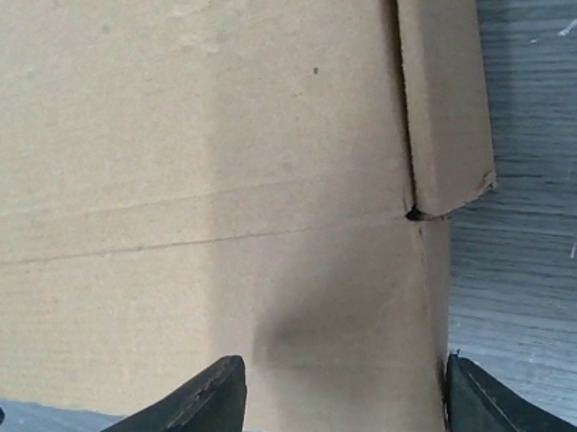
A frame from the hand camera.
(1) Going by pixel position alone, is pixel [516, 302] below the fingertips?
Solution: no
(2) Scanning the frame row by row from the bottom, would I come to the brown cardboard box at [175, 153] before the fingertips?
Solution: no
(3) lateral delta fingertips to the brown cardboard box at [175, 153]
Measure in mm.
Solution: 46 mm left
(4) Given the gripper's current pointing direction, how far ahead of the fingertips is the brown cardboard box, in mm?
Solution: 46 mm
